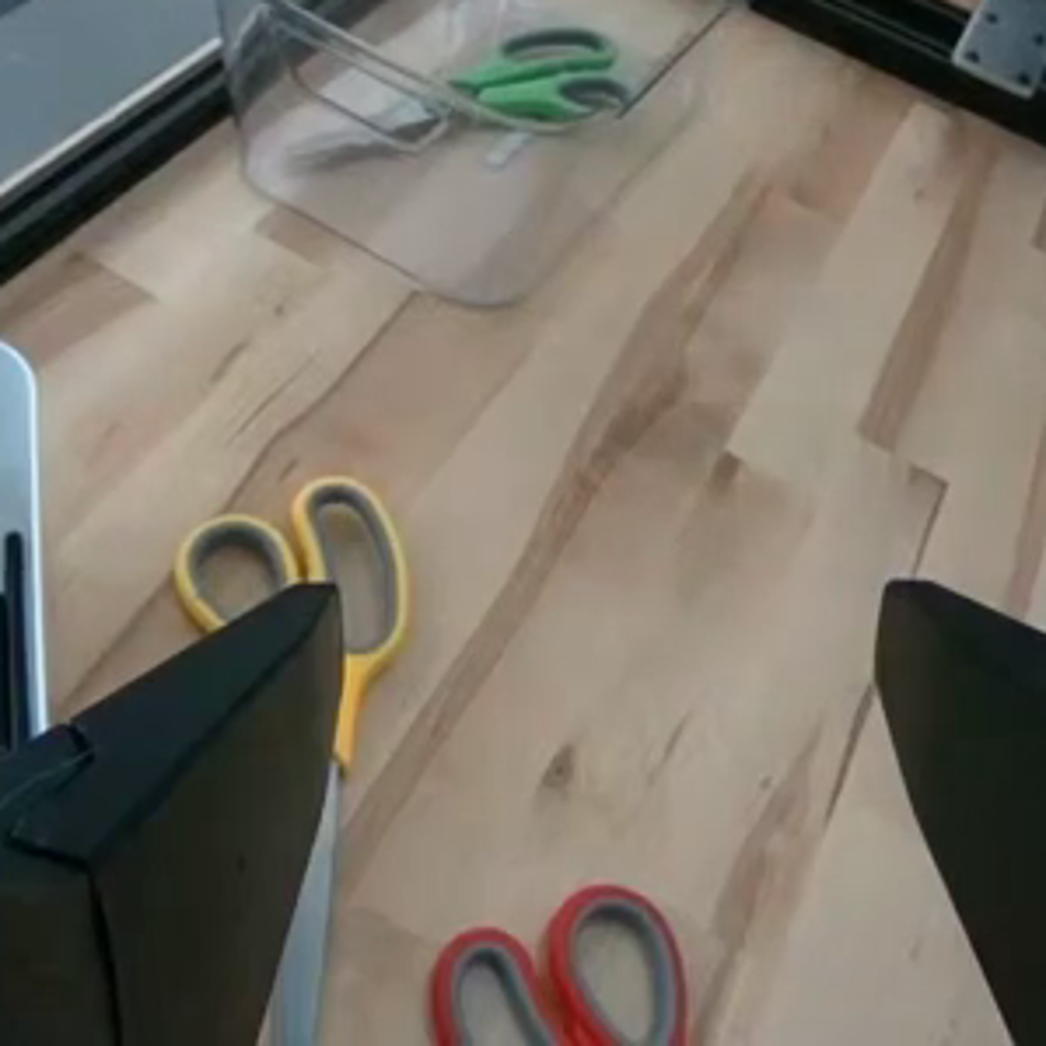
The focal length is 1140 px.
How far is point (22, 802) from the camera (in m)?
0.064
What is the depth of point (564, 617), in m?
0.397
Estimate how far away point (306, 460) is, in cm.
41.7
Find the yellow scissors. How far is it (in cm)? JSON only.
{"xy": [285, 557], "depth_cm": 38.1}
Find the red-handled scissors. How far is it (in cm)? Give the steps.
Location: (474, 946)
Edge pixels: (435, 965), (680, 965)
Size in pixels = 680 - 435 = 245 px
Actual size: about 7.1 cm
Distance = focal length * actual size / size in pixels = 1140 * 7.1 / 245 = 33.0 cm
